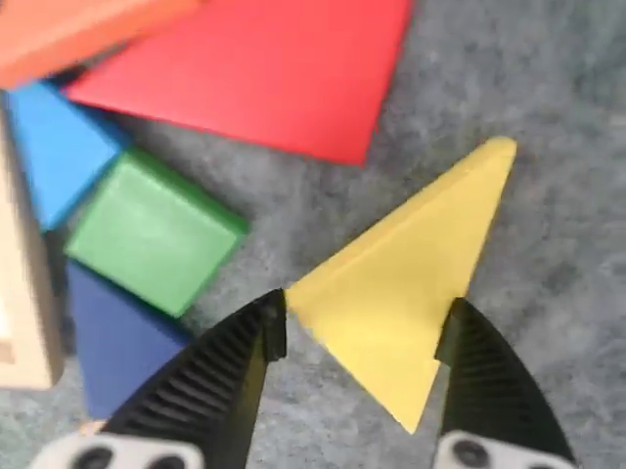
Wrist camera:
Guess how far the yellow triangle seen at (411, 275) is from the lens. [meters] around 0.110 m
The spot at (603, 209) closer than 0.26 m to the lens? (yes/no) yes
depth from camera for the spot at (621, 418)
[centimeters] around 14.0 cm
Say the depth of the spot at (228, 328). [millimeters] around 104 mm
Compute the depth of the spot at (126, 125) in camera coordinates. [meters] around 0.110 m
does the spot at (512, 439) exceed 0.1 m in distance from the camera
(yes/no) no
